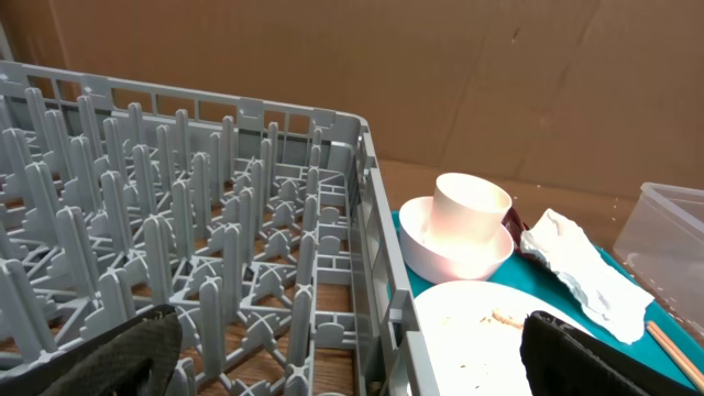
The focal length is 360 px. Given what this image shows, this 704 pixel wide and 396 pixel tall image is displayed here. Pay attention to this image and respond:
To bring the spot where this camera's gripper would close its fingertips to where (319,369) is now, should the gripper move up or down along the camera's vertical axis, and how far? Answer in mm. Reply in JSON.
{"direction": "down", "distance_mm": 91}

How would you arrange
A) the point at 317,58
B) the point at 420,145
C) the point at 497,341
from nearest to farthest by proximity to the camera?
the point at 497,341, the point at 317,58, the point at 420,145

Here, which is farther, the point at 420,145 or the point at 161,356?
the point at 420,145

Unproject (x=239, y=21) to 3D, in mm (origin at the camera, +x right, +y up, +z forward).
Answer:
(-165, 258, 517)

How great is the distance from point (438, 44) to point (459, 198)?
28.2cm

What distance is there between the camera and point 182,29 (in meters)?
0.53

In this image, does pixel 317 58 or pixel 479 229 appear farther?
pixel 317 58

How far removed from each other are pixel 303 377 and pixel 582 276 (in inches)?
12.03

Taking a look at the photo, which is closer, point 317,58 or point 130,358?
point 130,358

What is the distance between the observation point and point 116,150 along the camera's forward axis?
362 millimetres

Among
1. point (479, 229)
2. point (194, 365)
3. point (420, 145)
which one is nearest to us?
point (194, 365)

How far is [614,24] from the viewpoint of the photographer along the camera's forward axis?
1.673ft

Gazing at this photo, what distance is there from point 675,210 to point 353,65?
0.45 metres

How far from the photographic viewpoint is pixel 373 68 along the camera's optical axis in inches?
21.50

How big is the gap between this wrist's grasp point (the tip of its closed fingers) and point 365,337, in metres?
0.17

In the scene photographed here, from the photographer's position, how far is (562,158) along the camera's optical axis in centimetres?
62.2

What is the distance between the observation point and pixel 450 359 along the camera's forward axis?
278 millimetres

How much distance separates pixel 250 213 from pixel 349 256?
108mm

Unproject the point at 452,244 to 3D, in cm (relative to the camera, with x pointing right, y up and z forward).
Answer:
(9.8, -4.5, 35.1)

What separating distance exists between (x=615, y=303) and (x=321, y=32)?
0.49 m

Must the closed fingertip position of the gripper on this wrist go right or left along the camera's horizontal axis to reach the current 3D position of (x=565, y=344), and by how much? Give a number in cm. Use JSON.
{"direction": "right", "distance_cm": 4.8}

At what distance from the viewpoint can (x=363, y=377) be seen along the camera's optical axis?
236mm

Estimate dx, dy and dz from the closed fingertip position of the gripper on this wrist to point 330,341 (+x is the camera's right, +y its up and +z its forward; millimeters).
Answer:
(-16, -74, 175)

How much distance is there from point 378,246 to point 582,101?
50.0 cm

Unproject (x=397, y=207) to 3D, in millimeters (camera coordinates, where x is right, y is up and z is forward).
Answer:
(62, -11, 494)

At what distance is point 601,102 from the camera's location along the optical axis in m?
0.57

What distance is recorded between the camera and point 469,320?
316 millimetres
